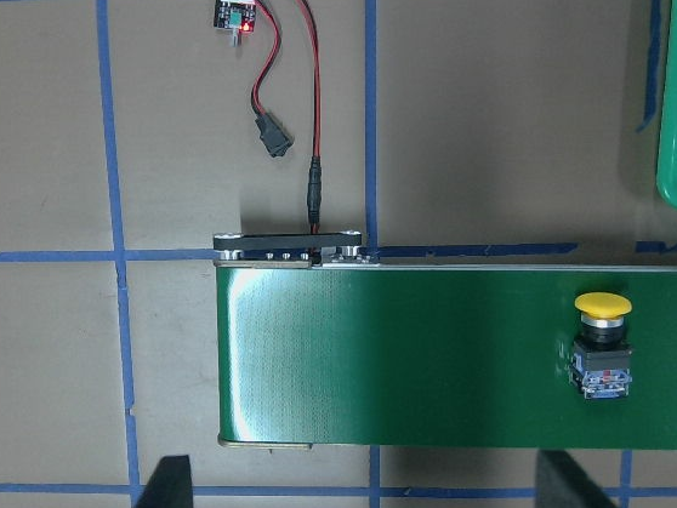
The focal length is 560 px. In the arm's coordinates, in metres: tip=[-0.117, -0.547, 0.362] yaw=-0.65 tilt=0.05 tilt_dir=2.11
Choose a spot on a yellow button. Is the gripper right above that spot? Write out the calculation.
Yellow button: pixel (601, 306)
Spot straight below the gripper: (349, 298)
Error right in the picture ~ 0.193 m
Error up in the picture ~ -0.006 m
Picture right, in the arm's axes = (cos(yaw), sin(yaw)) = (cos(-0.65), sin(-0.65)) = (0.796, -0.605)
Picture up, in the arm's axes = (-sin(yaw), cos(yaw)) = (0.605, 0.796)
Move = error right * picture right + error up * picture up = 0.193 * (0.796, -0.605) + (-0.006) * (0.605, 0.796) = (0.150, -0.122) m
New position = tip + move = (-0.117, -0.547) + (0.150, -0.122) = (0.033, -0.669) m
Length of the move = sqrt(0.150**2 + (-0.122)**2) = 0.193 m
Lined up (within 0.02 m)? 0.193 >= 0.02, so no
